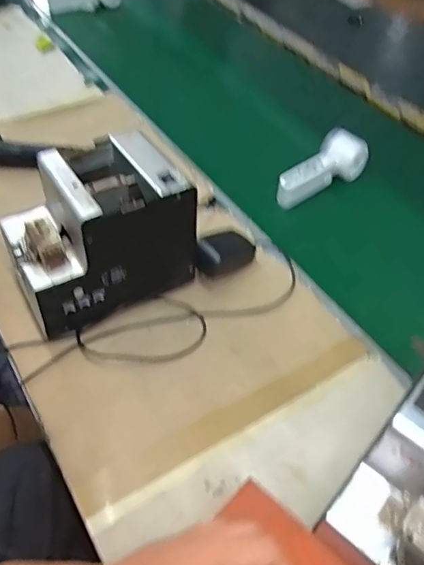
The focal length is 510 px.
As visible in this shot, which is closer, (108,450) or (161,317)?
(108,450)

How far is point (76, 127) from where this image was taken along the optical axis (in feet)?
3.041

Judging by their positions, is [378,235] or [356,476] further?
[378,235]

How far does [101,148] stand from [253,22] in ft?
2.716

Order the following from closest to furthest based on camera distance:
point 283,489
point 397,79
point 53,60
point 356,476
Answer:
point 356,476 → point 283,489 → point 53,60 → point 397,79

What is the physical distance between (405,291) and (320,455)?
346 mm

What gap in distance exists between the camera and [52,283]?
0.509 meters

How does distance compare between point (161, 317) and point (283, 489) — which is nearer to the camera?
point (283, 489)

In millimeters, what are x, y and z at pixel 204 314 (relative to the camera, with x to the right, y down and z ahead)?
(-9, 38, 598)

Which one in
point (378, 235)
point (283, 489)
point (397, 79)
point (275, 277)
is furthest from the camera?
point (397, 79)

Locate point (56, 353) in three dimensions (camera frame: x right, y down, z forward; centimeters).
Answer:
(-16.7, 7.6, 54.7)

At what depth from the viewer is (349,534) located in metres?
0.364

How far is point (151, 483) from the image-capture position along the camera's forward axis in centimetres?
45.9

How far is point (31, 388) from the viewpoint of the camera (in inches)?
20.19

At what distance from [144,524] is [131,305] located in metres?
0.240

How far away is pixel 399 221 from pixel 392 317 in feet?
0.467

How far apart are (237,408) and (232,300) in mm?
141

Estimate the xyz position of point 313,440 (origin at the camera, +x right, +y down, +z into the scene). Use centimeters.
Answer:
(9.9, 15.3, 49.3)

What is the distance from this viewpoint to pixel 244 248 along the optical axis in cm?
65.3

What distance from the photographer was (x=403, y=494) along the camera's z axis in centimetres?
37.7

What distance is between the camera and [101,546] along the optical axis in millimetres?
423

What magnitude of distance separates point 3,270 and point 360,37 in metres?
1.100

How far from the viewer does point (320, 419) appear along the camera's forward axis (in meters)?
0.505
